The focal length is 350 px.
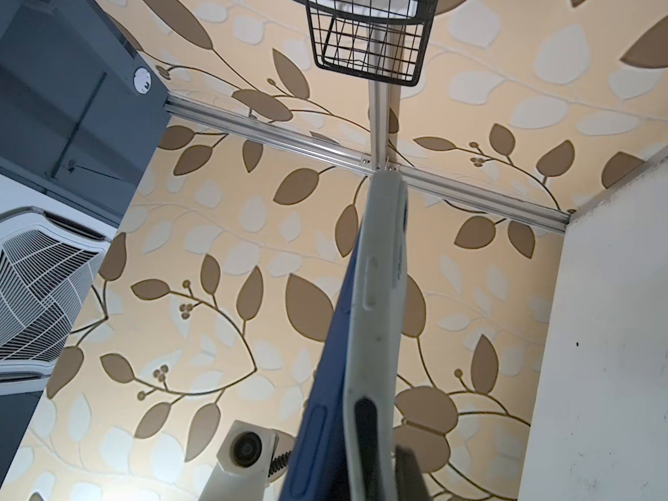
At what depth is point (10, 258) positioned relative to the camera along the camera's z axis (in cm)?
178.0

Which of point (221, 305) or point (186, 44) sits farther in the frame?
point (221, 305)

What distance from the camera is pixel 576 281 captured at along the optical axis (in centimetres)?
57.2

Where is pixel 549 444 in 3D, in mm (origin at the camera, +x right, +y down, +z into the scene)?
(344, 288, 510)

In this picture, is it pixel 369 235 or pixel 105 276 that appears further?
pixel 105 276

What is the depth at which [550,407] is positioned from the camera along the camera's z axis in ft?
1.776

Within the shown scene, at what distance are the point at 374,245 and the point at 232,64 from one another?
71.5cm

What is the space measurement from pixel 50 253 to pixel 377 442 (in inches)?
91.72

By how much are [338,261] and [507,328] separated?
0.386 metres

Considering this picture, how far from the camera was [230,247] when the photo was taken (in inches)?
32.29

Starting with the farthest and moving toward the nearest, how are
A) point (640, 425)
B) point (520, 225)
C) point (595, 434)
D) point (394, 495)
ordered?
point (520, 225)
point (595, 434)
point (640, 425)
point (394, 495)

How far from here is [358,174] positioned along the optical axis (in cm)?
83.4

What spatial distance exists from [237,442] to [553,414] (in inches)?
19.94

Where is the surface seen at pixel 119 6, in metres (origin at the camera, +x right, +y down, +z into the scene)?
(-0.356, -0.383, 0.664)

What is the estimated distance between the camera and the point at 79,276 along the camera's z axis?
2.109 m

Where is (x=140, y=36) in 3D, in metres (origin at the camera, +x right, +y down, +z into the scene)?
(-0.357, -0.371, 0.729)

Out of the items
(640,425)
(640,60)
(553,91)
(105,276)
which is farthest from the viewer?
(105,276)

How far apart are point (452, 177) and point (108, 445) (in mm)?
865

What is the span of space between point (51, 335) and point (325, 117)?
208.3 cm

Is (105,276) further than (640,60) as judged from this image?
Yes

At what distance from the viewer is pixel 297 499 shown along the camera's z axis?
0.065 meters

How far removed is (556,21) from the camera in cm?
38.5

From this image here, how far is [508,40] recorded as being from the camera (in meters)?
0.429
